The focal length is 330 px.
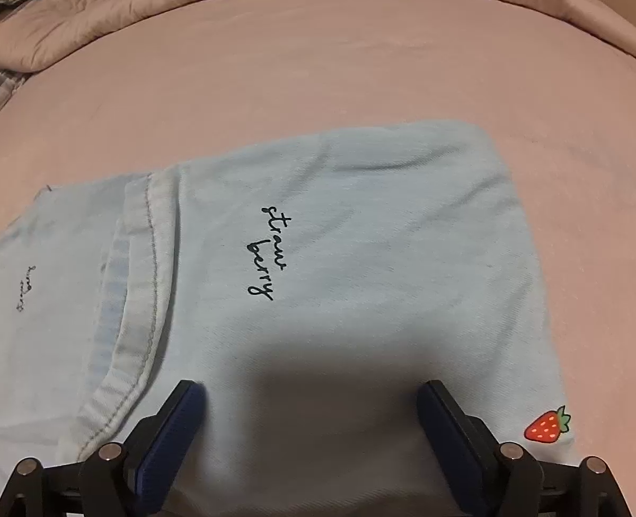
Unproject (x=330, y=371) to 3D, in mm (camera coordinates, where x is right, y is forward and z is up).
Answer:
(4, 100, -36)

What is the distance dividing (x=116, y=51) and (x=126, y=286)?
1.640ft

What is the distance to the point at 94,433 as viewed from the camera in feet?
0.304

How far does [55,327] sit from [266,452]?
0.436 feet

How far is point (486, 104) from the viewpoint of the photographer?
0.190 meters

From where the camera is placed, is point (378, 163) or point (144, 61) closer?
point (378, 163)

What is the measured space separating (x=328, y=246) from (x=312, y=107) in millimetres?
123

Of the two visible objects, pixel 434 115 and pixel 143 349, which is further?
pixel 434 115

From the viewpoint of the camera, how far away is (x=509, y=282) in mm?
109

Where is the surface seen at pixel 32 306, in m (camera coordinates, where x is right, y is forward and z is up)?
(-0.170, 0.139, -0.022)

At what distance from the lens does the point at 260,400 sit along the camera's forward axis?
98mm

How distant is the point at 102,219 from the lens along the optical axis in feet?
0.517

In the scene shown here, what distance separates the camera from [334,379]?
0.325ft

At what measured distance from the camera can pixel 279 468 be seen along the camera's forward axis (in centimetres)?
8.7

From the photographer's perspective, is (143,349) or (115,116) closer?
(143,349)

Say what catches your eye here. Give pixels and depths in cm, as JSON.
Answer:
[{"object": "pink sheet", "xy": [367, 41], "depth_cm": 25.4}]

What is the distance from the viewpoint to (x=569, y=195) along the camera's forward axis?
0.144 meters

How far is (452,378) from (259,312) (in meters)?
0.069
